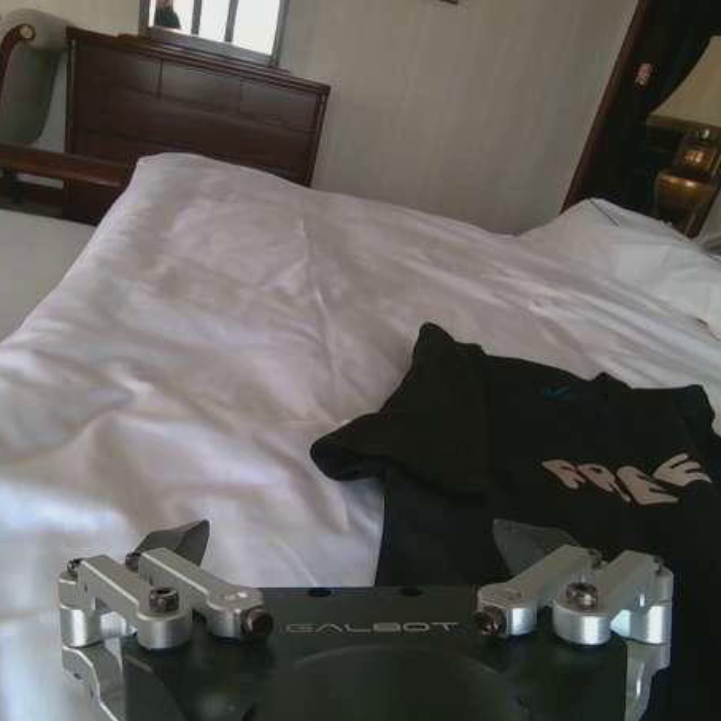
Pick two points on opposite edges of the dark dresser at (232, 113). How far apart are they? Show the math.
Actual size ≈ 112.5 cm
Edge pixels: (68, 91), (322, 126)
Apparent size = sqrt((322 - 68)^2 + (126 - 91)^2) = 256 px
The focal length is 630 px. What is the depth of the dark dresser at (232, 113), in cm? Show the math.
Depth = focal length * actual size / apparent size = 630 * 112.5 / 256 = 276.9 cm
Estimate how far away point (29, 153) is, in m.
1.49
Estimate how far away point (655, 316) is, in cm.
103.0
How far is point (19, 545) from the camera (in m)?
0.32
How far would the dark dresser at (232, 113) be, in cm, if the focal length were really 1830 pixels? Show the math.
Depth = focal length * actual size / apparent size = 1830 * 112.5 / 256 = 804.2 cm
